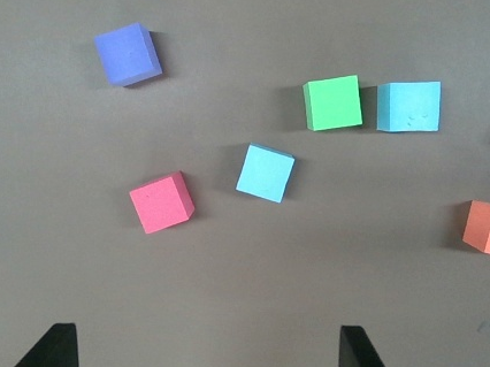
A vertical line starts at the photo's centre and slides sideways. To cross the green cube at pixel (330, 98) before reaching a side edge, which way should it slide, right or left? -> right
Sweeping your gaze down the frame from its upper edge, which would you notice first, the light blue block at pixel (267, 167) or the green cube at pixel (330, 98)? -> the green cube
